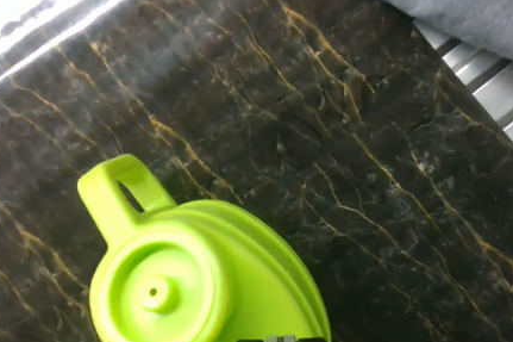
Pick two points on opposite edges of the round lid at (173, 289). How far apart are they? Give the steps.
Actual size ≈ 7.7 cm
Edge pixels: (95, 326), (219, 268)
Apparent size = √((219 − 95)² + (326 − 268)²) = 137 px
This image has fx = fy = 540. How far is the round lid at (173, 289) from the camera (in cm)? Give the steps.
Distance from the camera = focal length × actual size / apparent size = 540 × 7.7 / 137 = 30.4 cm
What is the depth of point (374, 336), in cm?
46.3
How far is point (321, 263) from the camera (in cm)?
46.3
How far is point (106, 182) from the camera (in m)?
0.328
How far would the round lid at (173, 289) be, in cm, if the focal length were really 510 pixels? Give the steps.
Distance from the camera = focal length × actual size / apparent size = 510 × 7.7 / 137 = 28.7 cm
